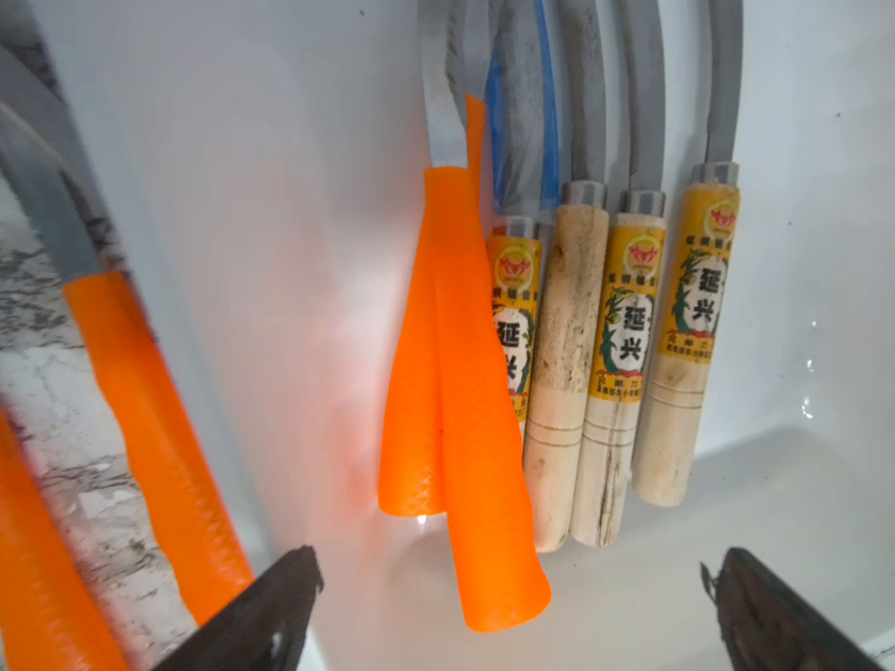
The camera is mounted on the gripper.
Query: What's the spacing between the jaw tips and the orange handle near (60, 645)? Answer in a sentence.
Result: Distance from the claw tips to the orange handle near (60, 645) is estimated at 0.175 meters.
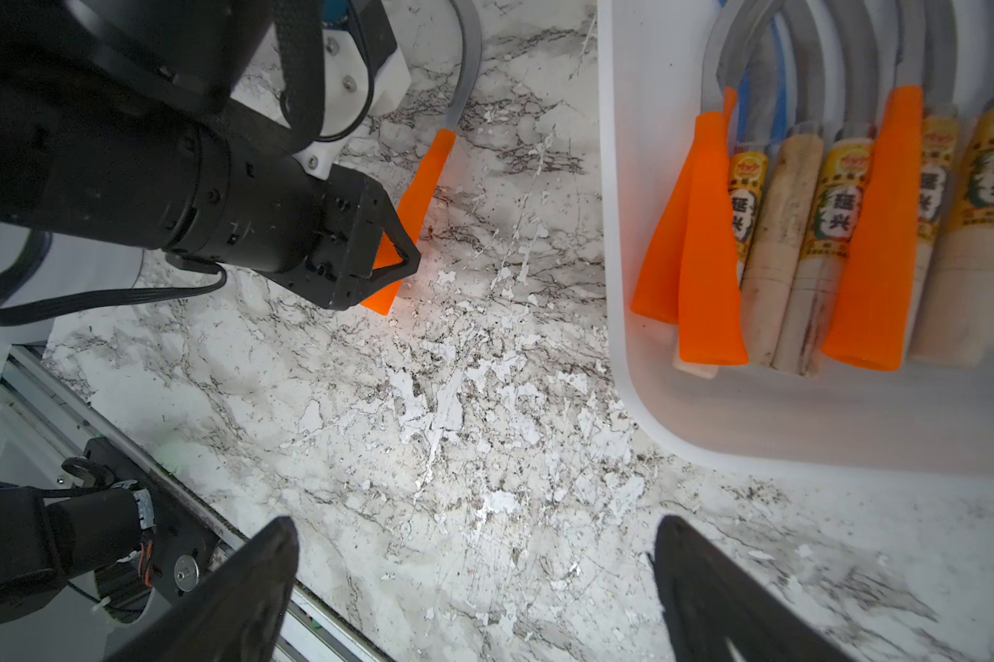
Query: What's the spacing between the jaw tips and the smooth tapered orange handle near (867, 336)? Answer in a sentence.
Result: Distance from the claw tips to the smooth tapered orange handle near (867, 336) is estimated at 0.221 meters.
